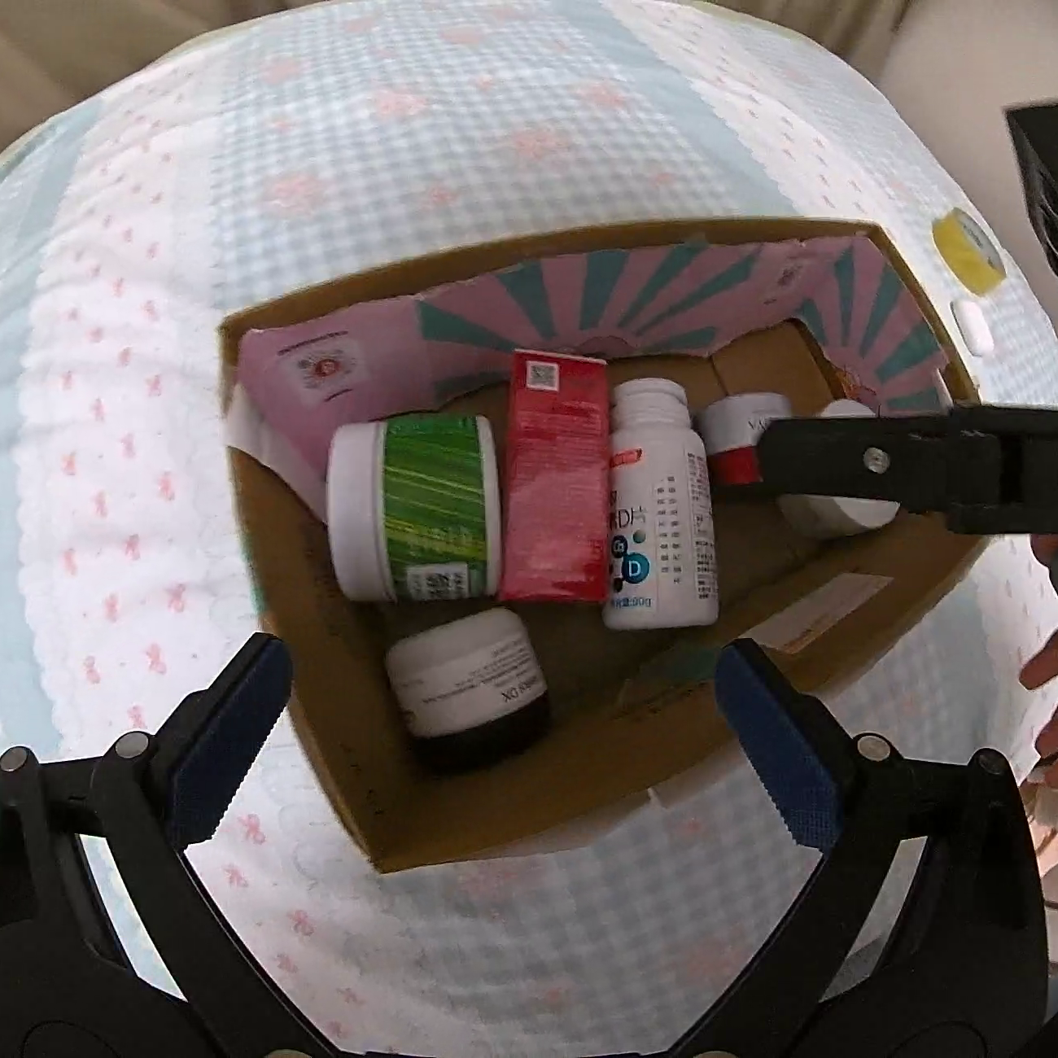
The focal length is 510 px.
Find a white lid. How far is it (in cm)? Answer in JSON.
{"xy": [357, 541], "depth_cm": 16.5}
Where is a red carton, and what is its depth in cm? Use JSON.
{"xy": [556, 456], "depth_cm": 18.8}
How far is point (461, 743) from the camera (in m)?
0.165
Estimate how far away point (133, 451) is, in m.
0.221
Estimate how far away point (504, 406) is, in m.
0.229
